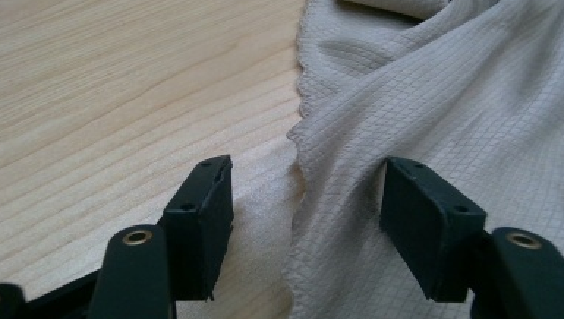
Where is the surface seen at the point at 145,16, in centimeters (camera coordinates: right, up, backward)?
(-7.1, 7.4, -16.3)

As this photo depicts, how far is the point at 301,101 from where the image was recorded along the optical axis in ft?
0.442

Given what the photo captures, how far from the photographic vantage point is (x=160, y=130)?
0.125 m

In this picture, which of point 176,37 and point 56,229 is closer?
point 56,229

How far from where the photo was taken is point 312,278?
0.081 meters

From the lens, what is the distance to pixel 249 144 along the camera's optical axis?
0.123 meters

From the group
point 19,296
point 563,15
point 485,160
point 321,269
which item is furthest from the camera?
point 563,15

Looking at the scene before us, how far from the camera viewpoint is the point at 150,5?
16.9 cm

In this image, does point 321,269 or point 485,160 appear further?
point 485,160

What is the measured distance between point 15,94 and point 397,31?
0.174m

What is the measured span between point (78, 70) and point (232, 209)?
10.2cm

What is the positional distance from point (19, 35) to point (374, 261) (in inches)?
7.55

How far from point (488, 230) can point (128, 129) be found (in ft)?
0.428

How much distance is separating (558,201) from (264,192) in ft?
0.338

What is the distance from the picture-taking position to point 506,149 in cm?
10.7

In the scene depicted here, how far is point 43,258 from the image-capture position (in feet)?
0.324

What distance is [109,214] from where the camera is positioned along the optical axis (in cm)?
10.7

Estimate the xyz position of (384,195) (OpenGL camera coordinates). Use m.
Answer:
(0.029, -0.010, -0.092)

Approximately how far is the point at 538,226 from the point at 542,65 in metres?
0.087

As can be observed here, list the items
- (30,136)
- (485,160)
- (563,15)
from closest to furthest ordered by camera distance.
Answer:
(485,160)
(30,136)
(563,15)

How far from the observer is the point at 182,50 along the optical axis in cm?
15.0

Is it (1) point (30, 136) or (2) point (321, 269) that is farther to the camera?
(1) point (30, 136)

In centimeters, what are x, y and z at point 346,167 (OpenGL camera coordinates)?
(1.9, -0.2, -9.3)
